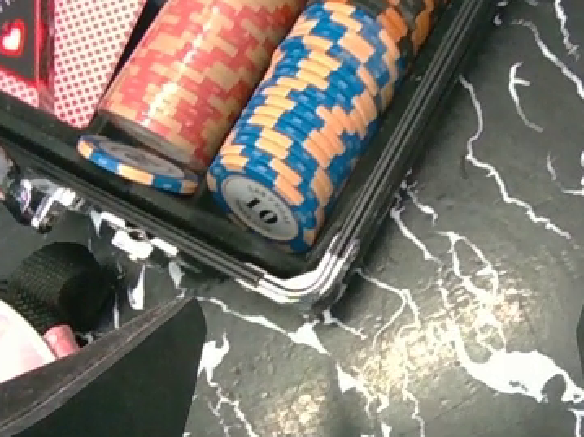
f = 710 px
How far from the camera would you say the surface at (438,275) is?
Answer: 23.3 centimetres
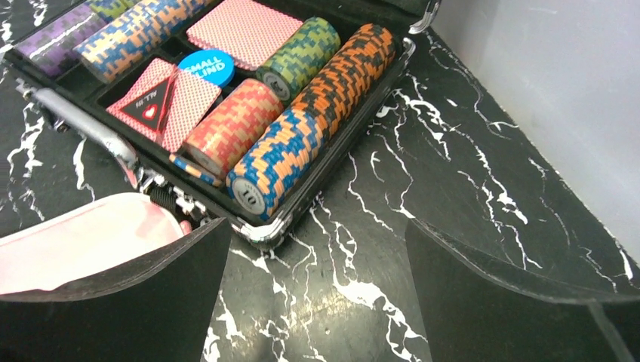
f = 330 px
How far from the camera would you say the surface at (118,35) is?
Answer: 26.9 centimetres
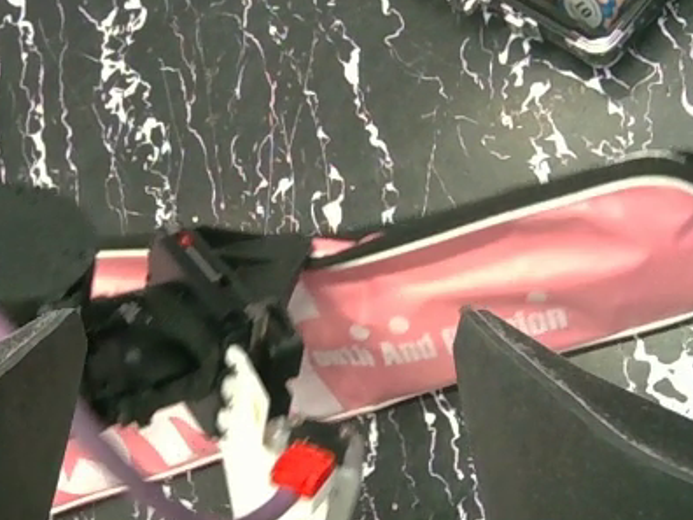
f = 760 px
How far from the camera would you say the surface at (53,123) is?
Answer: 68.6 centimetres
